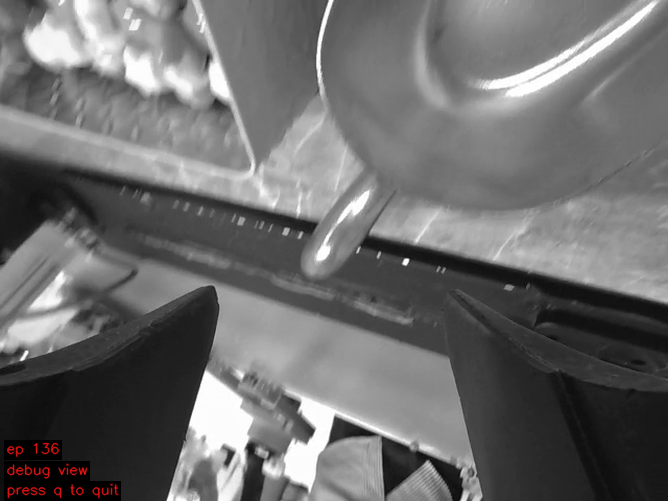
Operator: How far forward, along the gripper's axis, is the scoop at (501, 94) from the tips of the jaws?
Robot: About 1.8 inches along the axis.
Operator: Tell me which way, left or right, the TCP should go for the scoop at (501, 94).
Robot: The scoop at (501, 94)? right.
